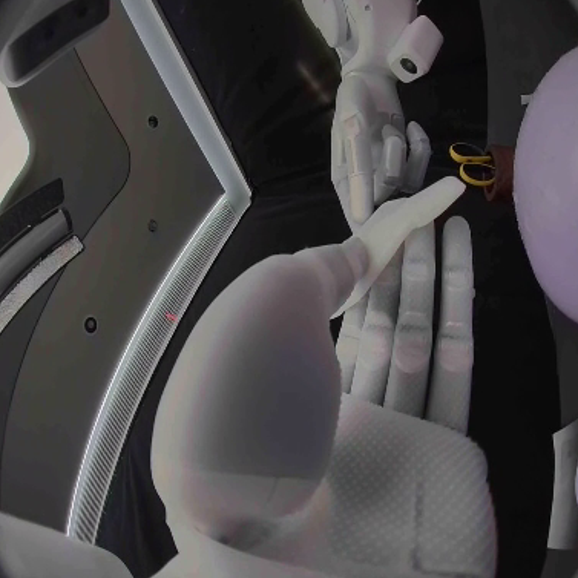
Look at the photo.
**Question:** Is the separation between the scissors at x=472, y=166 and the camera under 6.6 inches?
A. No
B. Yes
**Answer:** A.

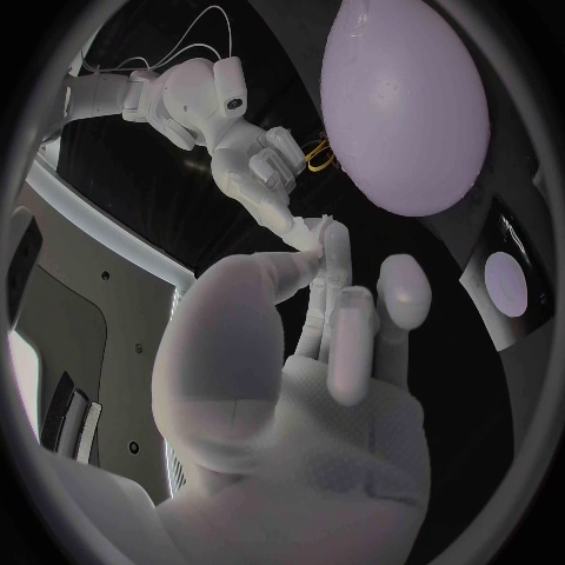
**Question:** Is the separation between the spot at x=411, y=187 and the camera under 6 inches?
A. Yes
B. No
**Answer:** A.

